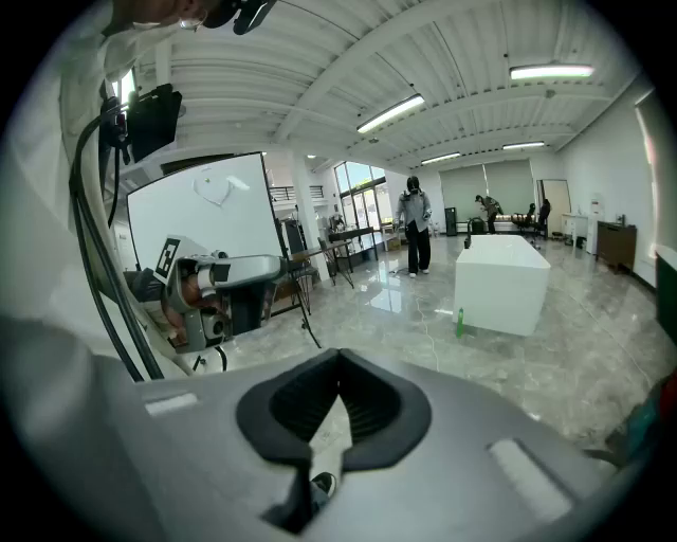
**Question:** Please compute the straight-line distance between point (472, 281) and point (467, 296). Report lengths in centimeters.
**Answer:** approx. 14.6 cm

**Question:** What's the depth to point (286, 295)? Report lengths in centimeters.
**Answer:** approx. 262.9 cm

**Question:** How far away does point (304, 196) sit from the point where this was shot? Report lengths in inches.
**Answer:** approx. 110.5 in

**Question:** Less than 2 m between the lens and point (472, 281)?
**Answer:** yep

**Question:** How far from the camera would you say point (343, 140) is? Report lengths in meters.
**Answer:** approx. 3.145 m

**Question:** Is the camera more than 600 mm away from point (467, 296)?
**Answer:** yep

